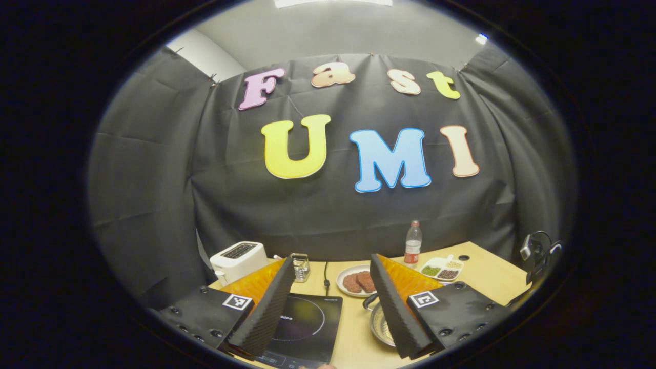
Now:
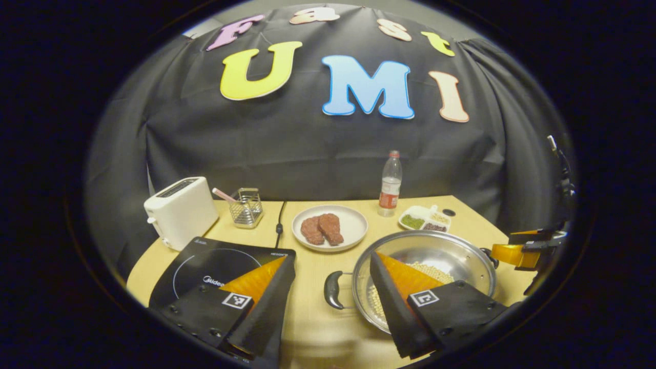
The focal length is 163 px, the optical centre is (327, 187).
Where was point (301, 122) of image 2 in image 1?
[339, 199]
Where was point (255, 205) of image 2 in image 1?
[303, 265]
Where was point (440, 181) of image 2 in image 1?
[457, 232]
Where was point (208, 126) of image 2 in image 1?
[258, 197]
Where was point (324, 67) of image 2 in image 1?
[352, 144]
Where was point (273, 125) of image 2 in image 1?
[316, 202]
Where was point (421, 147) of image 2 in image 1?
[437, 208]
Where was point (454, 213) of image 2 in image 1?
[468, 257]
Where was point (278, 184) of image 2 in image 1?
[321, 250]
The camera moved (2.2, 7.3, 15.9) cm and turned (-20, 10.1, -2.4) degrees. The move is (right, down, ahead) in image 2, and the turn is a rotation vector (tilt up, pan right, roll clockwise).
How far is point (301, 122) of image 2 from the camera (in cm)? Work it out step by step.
In image 1: (339, 199)
Lens distortion: too large to triangulate
Depth by eye ≈ 54.0 cm
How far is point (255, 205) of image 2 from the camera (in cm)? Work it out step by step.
In image 1: (303, 265)
Lens distortion: too large to triangulate
Depth by eye ≈ 49.4 cm
